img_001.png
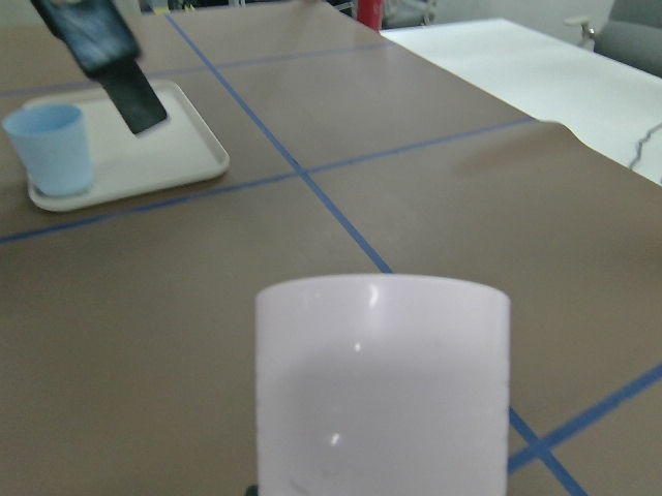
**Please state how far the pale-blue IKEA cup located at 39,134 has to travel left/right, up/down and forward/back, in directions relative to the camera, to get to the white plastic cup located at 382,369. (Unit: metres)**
Right by 0.339 meters / down by 0.151 meters / back by 0.443 meters.

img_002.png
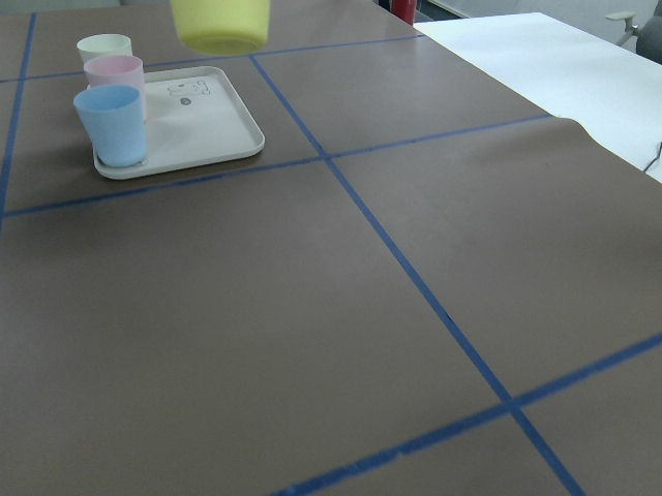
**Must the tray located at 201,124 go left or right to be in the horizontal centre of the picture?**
Right.

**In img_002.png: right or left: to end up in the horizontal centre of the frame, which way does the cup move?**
Right.

